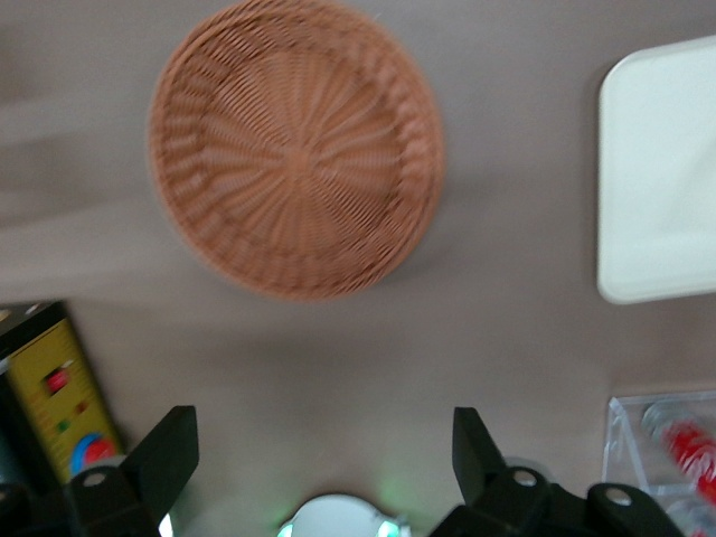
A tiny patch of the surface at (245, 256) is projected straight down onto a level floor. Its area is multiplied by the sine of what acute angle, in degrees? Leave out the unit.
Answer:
36
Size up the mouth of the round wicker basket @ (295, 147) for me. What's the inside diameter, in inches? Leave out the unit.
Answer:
10.9
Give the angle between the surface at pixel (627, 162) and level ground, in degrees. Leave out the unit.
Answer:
0
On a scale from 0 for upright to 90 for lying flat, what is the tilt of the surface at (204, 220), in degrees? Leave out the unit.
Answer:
34
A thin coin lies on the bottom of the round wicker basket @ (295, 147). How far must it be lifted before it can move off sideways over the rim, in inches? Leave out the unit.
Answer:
1.9
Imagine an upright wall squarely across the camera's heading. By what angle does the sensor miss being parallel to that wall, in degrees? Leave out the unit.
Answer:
68
